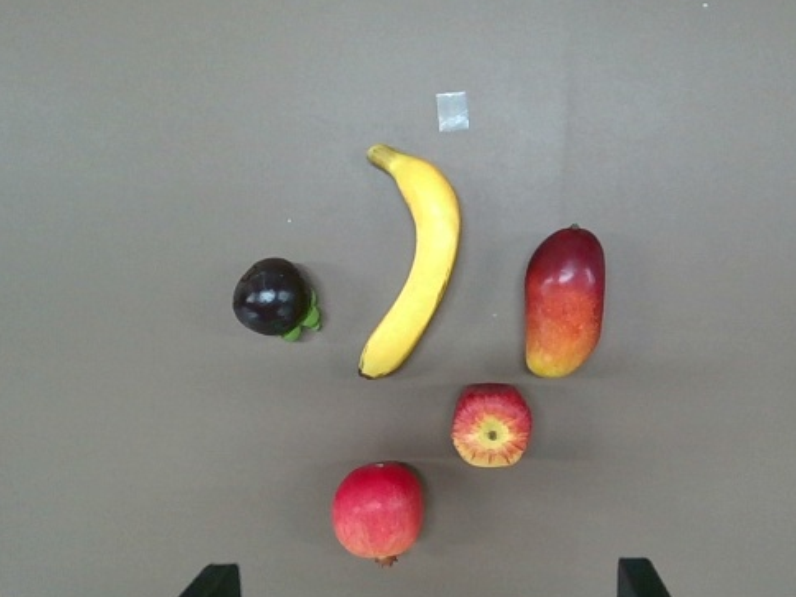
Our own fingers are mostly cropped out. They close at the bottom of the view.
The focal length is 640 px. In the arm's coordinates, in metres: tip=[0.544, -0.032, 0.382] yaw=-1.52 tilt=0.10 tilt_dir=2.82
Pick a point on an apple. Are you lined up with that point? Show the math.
Apple: at (489, 425)
Where the gripper would land: (478, 326)
Gap right in the image ≈ 0.010 m
Gap up in the image ≈ -0.068 m
Image right, in the arm's axes = (cos(yaw), sin(yaw)) = (cos(-1.52), sin(-1.52)) = (0.051, -0.999)
Image up, in the arm's axes = (-sin(yaw), cos(yaw)) = (0.999, 0.051)
Move = gap right × image right + gap up × image up = 0.010 × (0.051, -0.999) + (-0.068) × (0.999, 0.051) = (-0.067, -0.013) m
Goal = tip + move = (0.544, -0.032) + (-0.067, -0.013) = (0.477, -0.045) m
Length of the move = √((-0.067)² + (-0.013)²) = 0.068 m
Lined up (within 0.02 m)? 0.068 ≥ 0.02, so no
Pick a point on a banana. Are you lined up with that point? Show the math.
Banana: at (416, 260)
Where the gripper would land: (478, 326)
Gap right in the image ≈ -0.046 m
Gap up in the image ≈ 0.058 m
Image right, in the arm's axes = (cos(yaw), sin(yaw)) = (cos(-1.52), sin(-1.52)) = (0.051, -0.999)
Image up, in the arm's axes = (-sin(yaw), cos(yaw)) = (0.999, 0.051)
Move = gap right × image right + gap up × image up = -0.046 × (0.051, -0.999) + 0.058 × (0.999, 0.051) = (0.056, 0.049) m
Goal = tip + move = (0.544, -0.032) + (0.056, 0.049) = (0.600, 0.017) m
Length of the move = √(0.056² + 0.049²) = 0.074 m
Lined up (within 0.02 m)? 0.074 ≥ 0.02, so no
